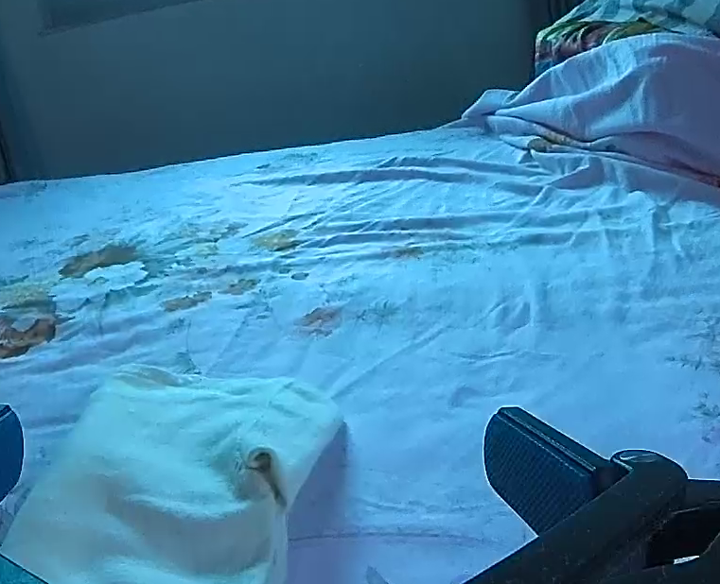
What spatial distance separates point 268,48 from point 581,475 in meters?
2.190

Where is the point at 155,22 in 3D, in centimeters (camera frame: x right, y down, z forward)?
(-64.4, -87.1, 209.3)

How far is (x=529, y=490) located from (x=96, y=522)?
0.375 metres

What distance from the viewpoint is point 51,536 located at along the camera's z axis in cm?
39.7

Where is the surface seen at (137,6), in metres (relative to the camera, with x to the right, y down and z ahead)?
(-0.714, -0.941, 2.106)

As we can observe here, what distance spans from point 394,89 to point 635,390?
1.758 metres

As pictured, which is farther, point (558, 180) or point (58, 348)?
point (558, 180)

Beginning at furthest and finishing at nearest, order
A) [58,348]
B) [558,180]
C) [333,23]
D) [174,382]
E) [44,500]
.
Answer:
[333,23] → [558,180] → [58,348] → [174,382] → [44,500]

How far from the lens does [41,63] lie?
213.3cm

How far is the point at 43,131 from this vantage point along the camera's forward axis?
7.244ft

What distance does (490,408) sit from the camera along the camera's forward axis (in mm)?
548

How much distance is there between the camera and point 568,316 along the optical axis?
0.665m

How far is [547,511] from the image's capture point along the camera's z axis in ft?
0.359

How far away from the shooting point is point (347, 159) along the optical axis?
52.47 inches

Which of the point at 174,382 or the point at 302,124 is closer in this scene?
the point at 174,382

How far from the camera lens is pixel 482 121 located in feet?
4.724

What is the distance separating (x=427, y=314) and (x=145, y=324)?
0.310m

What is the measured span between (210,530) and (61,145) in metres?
2.131

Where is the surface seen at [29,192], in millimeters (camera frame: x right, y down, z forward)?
(-761, -227, 1502)

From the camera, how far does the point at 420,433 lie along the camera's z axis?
529 millimetres

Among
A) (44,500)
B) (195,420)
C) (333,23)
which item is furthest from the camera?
(333,23)

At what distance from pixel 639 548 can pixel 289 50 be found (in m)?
2.202

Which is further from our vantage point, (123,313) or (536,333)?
(123,313)
